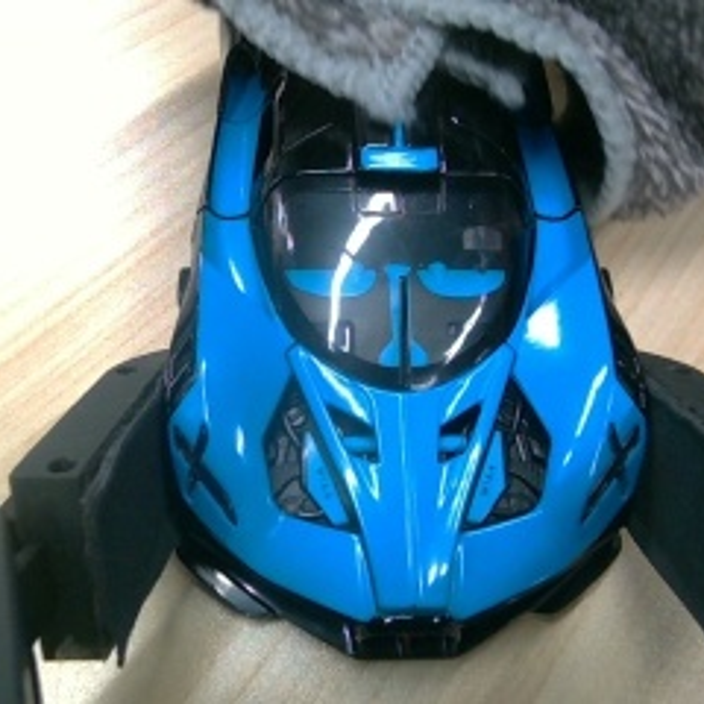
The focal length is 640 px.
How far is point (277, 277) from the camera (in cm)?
8.7
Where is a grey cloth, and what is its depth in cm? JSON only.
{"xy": [693, 71], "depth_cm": 10.0}
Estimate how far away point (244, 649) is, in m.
0.093
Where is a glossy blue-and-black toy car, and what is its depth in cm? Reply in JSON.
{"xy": [406, 385], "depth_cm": 8.0}
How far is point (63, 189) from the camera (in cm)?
13.7
